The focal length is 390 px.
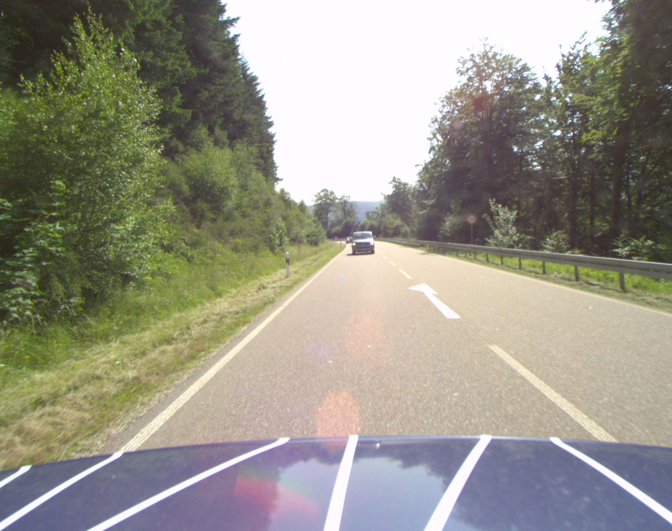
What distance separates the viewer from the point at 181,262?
15327 millimetres

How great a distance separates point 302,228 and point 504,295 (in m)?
34.6

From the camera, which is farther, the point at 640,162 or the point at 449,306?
the point at 640,162

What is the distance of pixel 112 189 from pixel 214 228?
13498mm

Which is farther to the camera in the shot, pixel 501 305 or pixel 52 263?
pixel 501 305

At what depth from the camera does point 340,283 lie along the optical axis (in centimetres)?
1410

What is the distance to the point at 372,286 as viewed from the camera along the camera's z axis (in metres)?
12.7

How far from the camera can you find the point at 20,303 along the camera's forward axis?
6.21 meters

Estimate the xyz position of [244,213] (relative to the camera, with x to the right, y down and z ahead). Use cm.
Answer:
(-695, -404, 3028)

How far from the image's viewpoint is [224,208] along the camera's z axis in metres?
24.4

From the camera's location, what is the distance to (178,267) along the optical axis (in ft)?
47.4

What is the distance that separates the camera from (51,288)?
6.77 m

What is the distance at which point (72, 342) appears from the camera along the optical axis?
732cm

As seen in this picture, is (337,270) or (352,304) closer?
(352,304)

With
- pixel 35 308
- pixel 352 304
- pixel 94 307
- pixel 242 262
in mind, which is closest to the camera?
pixel 35 308

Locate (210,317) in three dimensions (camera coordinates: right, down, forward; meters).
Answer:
(-2.70, 1.13, 8.82)

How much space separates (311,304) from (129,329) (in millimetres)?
3988

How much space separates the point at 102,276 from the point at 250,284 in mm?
7044

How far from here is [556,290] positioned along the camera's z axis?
10.2 meters

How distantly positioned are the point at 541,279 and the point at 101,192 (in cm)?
1231

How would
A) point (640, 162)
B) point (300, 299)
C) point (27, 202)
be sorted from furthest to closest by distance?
point (640, 162) > point (300, 299) > point (27, 202)

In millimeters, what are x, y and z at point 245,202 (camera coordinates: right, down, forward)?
(-5841, -4153, 25918)

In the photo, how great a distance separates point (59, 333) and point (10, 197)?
2.59 meters
